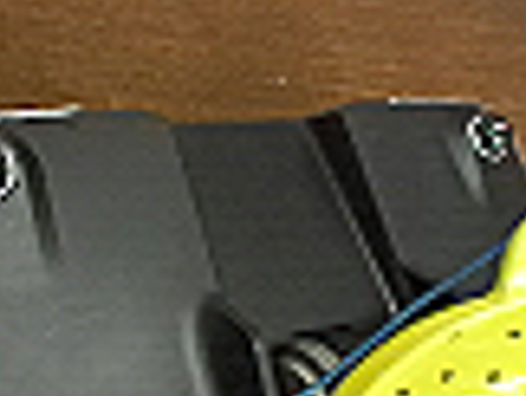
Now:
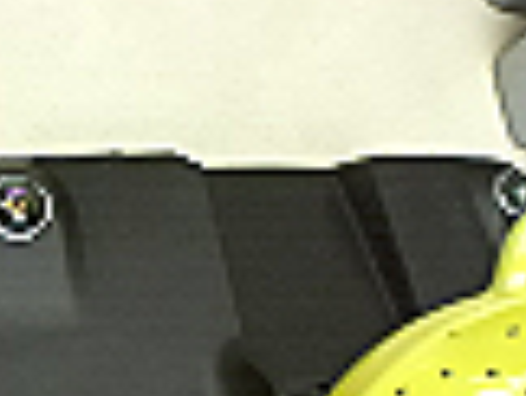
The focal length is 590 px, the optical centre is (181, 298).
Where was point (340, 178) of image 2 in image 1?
[312, 125]
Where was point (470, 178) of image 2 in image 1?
[444, 124]
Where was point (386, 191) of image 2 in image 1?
[358, 138]
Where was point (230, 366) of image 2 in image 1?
[209, 321]
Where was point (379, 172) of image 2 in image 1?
[353, 121]
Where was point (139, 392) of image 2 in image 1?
[117, 349]
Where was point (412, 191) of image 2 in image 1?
[384, 137]
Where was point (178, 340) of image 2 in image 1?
[154, 296]
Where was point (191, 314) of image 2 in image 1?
[166, 270]
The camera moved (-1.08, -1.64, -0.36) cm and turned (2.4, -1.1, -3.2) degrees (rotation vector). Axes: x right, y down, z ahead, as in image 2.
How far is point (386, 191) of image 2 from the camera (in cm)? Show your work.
Match in image 1: (358, 138)
Lens distortion: small
With the camera's turn undone = (358, 138) rotated by (-2.4, 1.1, 3.2) degrees = (377, 174)
Shift in y = 174 - 191 = -17 px
Pixels from centre = 174 - 298 = -124 px
Depth = (focal length * move down - pixels from centre * move ahead) / shift = (590 * (-1.64) - (-124) * (-0.36)) / (-17) = (-967.6 - 44.64) / (-17) = -1012.24 / (-17) = 59.5 cm
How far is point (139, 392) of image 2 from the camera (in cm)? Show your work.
Match in image 1: (117, 349)
Lens distortion: small
With the camera's turn undone = (117, 349) rotated by (-2.4, 1.1, 3.2) degrees = (125, 371)
Shift in y = 371 - 392 = -21 px
Pixels from centre = 371 - 298 = 73 px
Depth = (focal length * move down - pixels from centre * move ahead) / shift = (590 * (-1.64) - 73 * (-0.36)) / (-21) = (-967.6 - (-26.28)) / (-21) = -941.32 / (-21) = 44.8 cm
